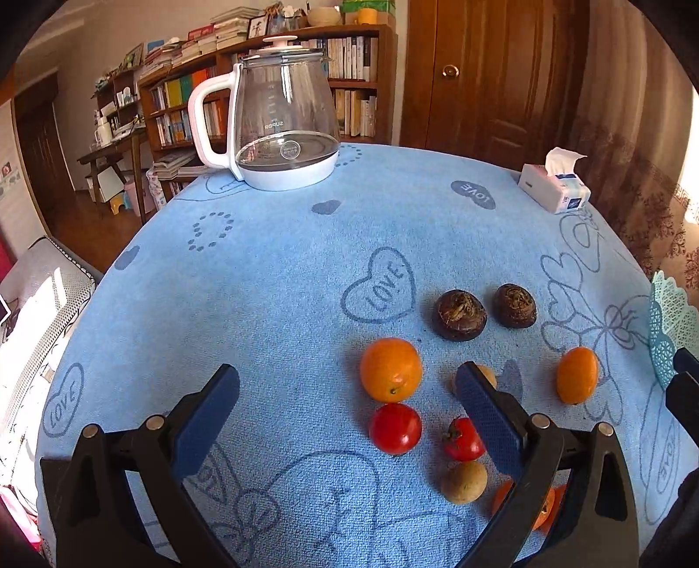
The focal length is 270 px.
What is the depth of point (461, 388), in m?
0.100
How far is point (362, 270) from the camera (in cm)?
22.9
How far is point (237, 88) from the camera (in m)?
0.240
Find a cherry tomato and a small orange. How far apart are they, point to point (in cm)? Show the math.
Cherry tomato: pixel (396, 424), depth ≈ 12.5 cm
Small orange: pixel (392, 365), depth ≈ 13.8 cm
Difference in the image plane ≈ 2.9 cm
Depth difference = 13.8 - 12.5 = 1.3 cm
Total distance = √(difference in the image plane² + depth difference²) = √(2.9² + 1.3²) = 3.2 cm
